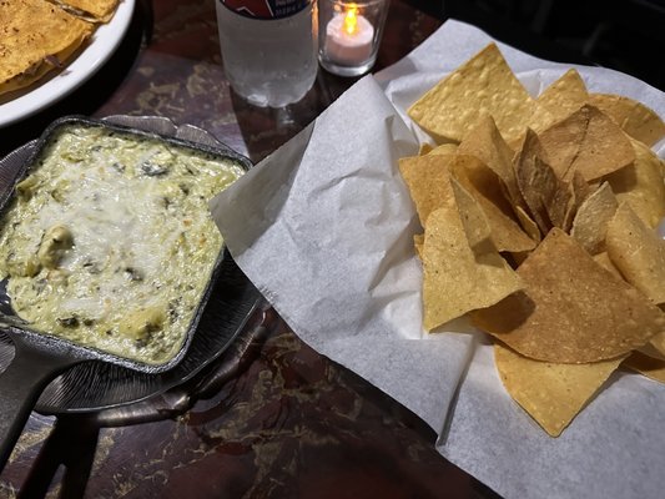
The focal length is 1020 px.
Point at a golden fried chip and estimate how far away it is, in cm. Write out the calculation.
Pixel: (461, 261)
Edge pixels: (453, 179), (462, 314)
Size in the image = √((462 − 453)² + (314 − 179)²) = 135 px
Actual size ≈ 7.5 cm
Depth = focal length × actual size ÷ size in the image = 1020 × 7.5 ÷ 135 = 56.7 cm
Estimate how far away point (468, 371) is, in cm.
56.2
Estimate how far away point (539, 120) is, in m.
0.656
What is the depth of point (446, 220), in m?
0.580
